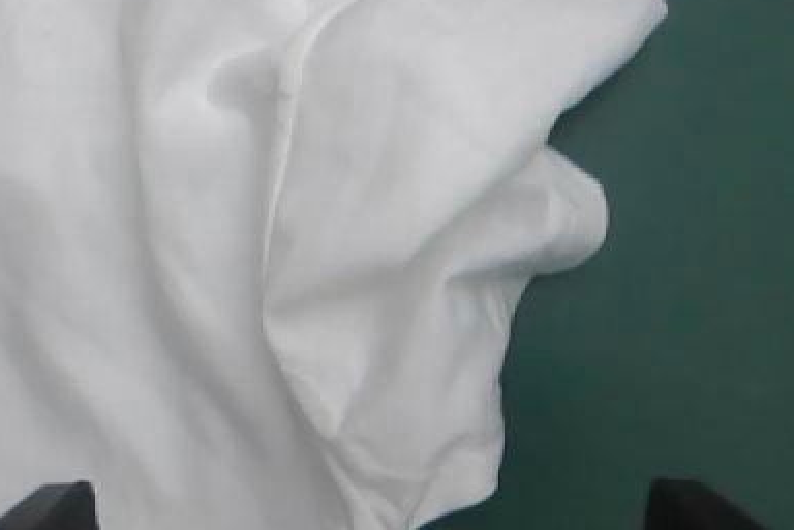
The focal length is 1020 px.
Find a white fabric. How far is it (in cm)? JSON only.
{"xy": [120, 162], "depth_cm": 29.5}
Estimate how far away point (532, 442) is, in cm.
29.6
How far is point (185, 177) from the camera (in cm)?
29.1
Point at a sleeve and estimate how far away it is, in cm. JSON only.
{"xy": [424, 197], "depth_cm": 29.5}
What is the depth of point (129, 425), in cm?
29.5
